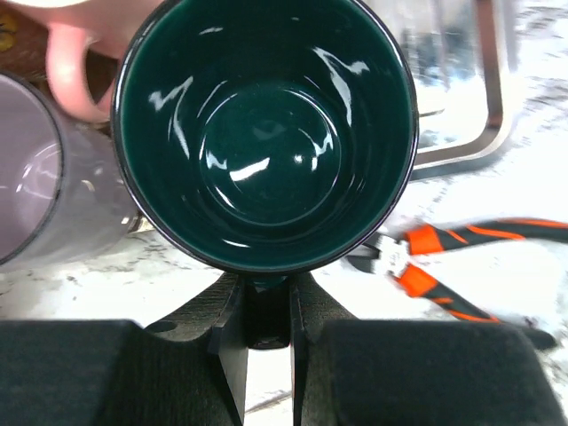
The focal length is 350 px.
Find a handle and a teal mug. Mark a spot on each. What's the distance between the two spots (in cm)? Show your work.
Handle: pixel (69, 42), depth ≈ 13.9 cm
Teal mug: pixel (264, 115), depth ≈ 14.2 cm
Difference in the image plane ≈ 8.4 cm
Depth difference = 14.2 − 13.9 = 0.3 cm
Distance = √(difference in the image plane² + depth difference²) = √(8.4² + 0.3²) = 8.4 cm
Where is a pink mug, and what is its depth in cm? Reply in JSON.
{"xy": [101, 26], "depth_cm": 14.2}
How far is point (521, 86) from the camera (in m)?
0.233
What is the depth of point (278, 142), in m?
0.143
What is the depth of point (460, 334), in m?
0.034
